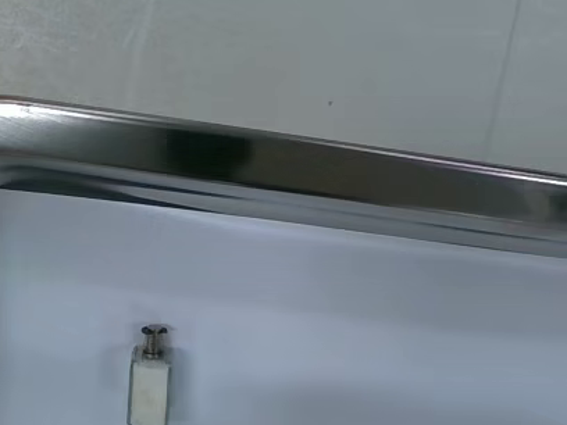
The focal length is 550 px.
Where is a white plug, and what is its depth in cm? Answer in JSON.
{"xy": [148, 393], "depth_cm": 14.4}
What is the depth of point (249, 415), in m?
0.157
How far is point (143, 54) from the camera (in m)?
0.140
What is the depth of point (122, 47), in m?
0.139
